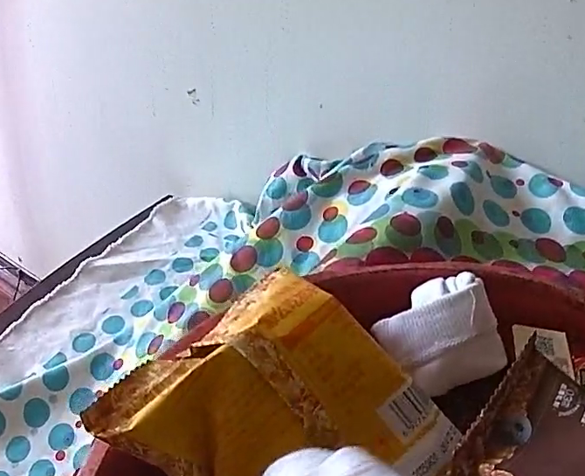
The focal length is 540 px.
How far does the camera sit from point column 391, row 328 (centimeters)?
around 23.4 cm
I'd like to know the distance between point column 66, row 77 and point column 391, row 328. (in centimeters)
around 71.1 cm
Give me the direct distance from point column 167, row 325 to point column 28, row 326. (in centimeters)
around 18.5 cm
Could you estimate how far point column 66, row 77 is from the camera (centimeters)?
around 74.6 cm
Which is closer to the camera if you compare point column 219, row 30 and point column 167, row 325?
point column 167, row 325
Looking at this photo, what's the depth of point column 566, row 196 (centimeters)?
around 37.3 cm
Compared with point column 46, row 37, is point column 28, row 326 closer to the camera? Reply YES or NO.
YES
